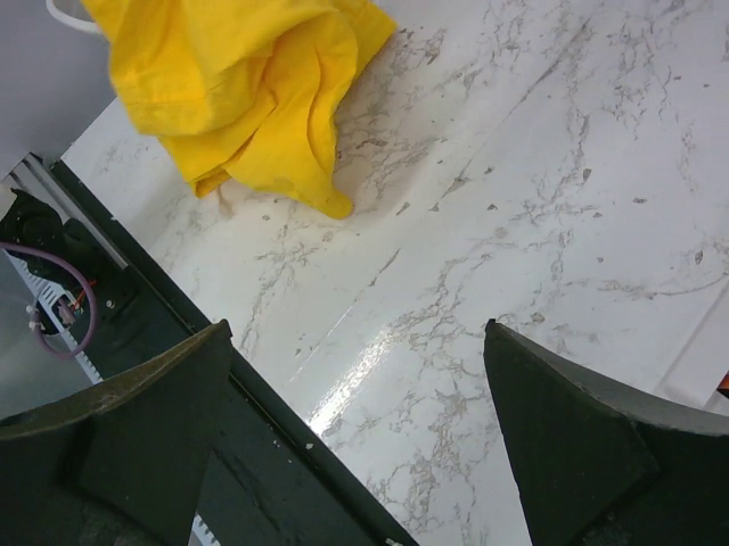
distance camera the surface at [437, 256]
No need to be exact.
roughly 0.48 m

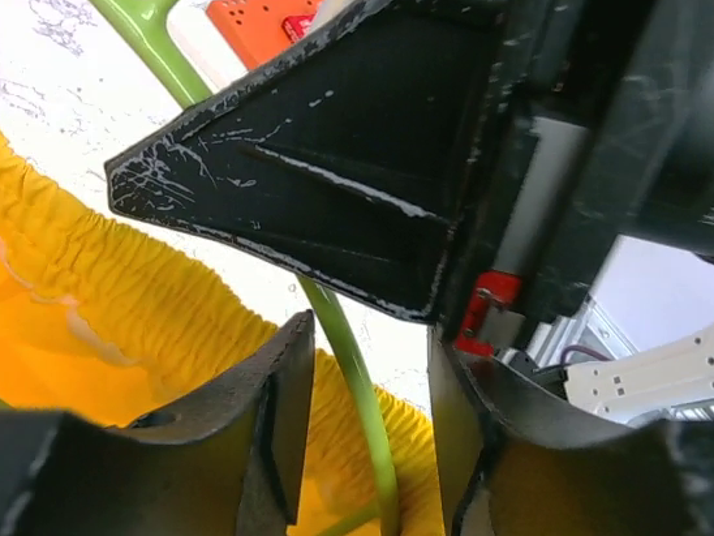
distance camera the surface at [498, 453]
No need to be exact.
roughly 0.06 m

